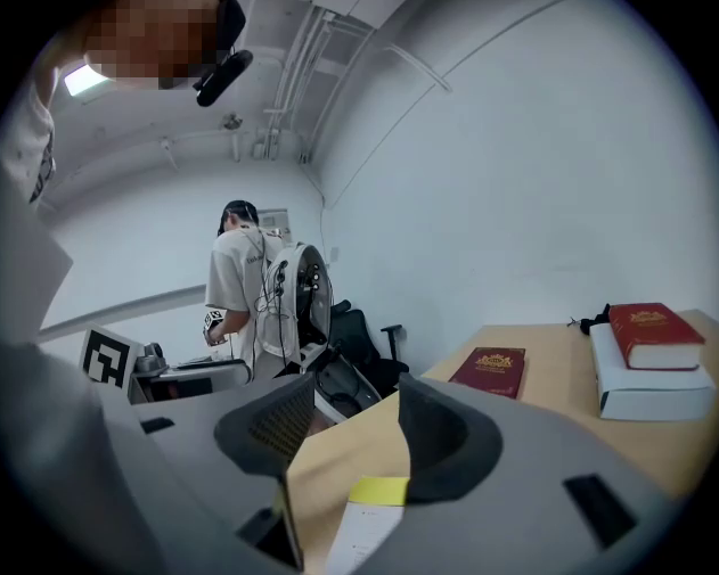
the spot at (323, 237) depth value (feet): 6.5
the spot at (370, 446) camera depth (feet): 0.8
the spot at (409, 361) distance from lens (feet): 4.1
closer to camera (the spot at (348, 328) vs the spot at (313, 186)): spot at (348, 328)
depth at the spot at (353, 304) (feet): 6.1
depth reading for the spot at (394, 162) (feet): 3.3
distance from the spot at (323, 237) to the spot at (313, 186) (feet): 2.4
